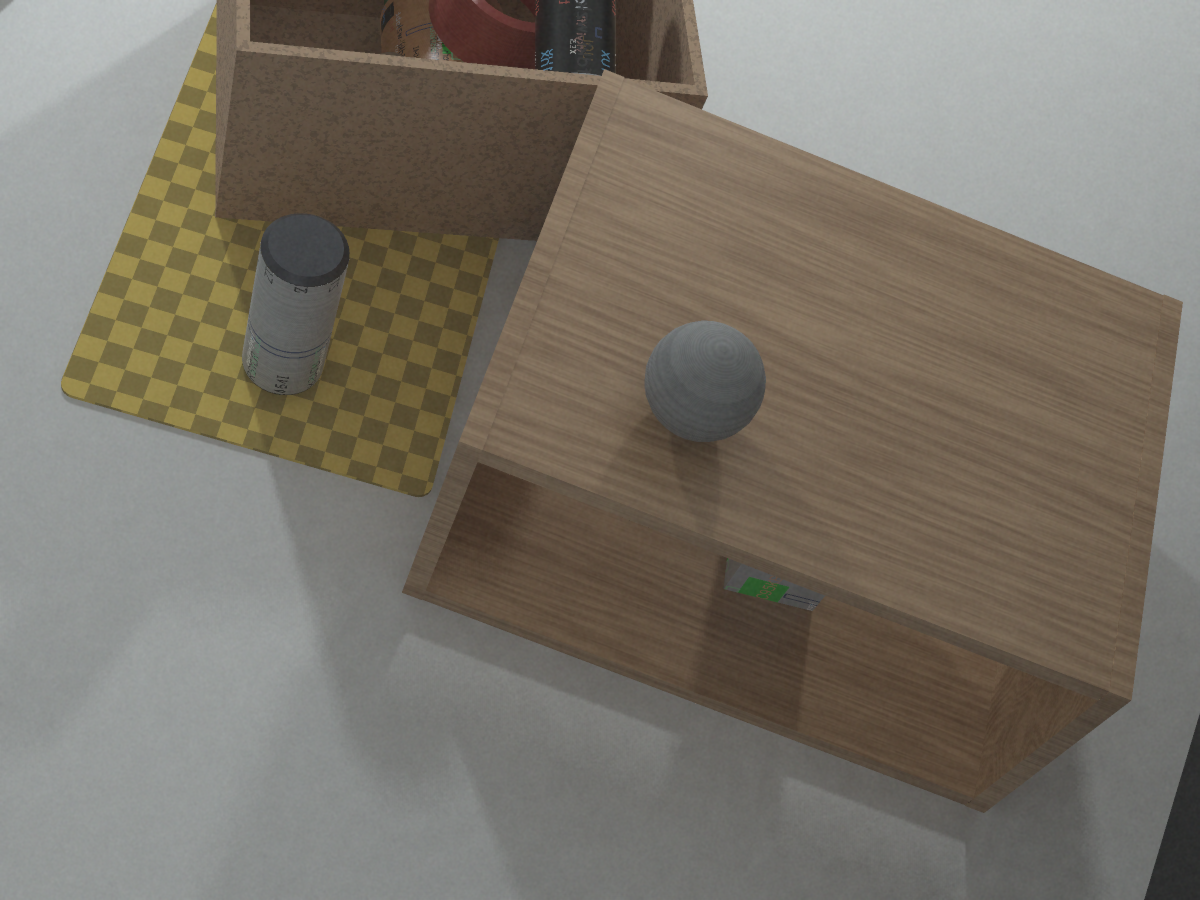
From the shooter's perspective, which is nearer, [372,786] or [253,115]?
[372,786]

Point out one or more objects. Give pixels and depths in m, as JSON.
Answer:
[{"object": "can", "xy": [294, 302], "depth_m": 1.109}]

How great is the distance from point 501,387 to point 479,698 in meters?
0.221

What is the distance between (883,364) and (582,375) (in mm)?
188

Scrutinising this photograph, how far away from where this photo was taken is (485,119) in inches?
47.10

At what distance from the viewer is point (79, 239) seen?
1.228m

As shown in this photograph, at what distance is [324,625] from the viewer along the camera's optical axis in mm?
1136

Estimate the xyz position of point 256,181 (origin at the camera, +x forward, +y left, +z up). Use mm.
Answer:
(1230, 228, 178)

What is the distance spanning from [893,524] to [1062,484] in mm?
117

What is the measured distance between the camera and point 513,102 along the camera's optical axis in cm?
118.4

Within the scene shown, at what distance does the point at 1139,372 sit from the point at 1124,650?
7.74 inches

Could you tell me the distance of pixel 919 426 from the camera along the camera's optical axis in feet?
3.554

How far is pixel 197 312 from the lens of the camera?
121.9cm

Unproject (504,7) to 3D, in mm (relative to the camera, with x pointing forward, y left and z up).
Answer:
(1384, 71, 331)

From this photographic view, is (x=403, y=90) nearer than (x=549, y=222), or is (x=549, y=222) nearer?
(x=549, y=222)

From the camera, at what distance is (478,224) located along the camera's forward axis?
4.250 ft

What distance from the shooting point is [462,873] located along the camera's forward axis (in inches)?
42.57
